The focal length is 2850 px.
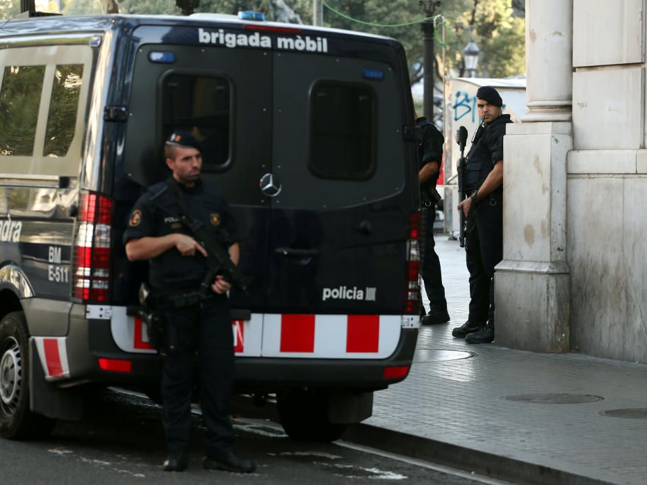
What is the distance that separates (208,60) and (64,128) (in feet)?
2.90

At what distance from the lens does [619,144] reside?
22.2 metres

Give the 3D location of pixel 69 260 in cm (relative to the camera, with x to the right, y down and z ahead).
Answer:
(-129, 9, 1444)

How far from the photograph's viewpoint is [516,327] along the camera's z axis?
76.5ft

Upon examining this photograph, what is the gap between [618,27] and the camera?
2209 centimetres

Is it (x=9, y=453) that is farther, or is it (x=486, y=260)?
(x=486, y=260)

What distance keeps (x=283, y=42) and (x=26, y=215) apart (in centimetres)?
176

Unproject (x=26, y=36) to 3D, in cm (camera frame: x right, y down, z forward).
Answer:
(-165, -114, 1581)

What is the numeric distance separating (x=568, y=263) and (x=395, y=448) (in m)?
7.12

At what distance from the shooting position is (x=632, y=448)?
49.4ft

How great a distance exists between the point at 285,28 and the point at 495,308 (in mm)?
9217

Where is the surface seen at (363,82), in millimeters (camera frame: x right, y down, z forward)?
(217, -862, 15320)

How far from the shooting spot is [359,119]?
1534 centimetres

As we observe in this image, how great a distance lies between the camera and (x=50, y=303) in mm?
14820

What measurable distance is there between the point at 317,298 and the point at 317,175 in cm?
65

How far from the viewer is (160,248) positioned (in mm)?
13898

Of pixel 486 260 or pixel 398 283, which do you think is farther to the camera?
pixel 486 260

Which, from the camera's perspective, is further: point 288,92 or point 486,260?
point 486,260

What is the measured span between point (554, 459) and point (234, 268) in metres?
1.91

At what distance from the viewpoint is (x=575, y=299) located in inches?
898

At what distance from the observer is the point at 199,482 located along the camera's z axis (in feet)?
45.6
